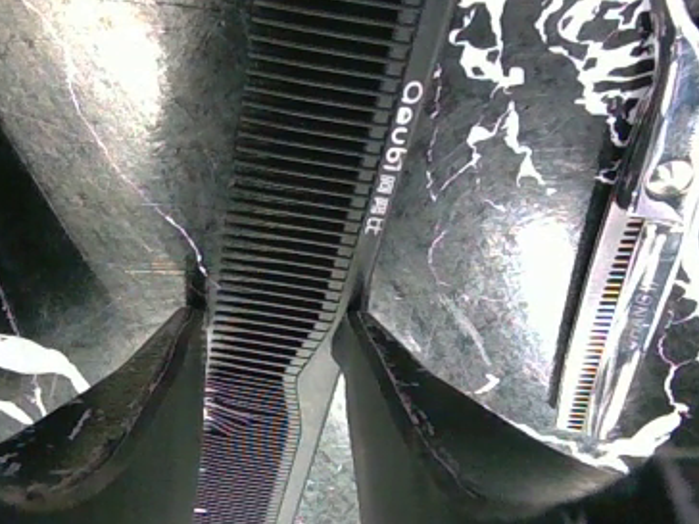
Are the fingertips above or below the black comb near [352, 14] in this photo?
below
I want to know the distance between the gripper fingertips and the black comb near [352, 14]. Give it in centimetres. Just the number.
6.5
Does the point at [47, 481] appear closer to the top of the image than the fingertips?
no
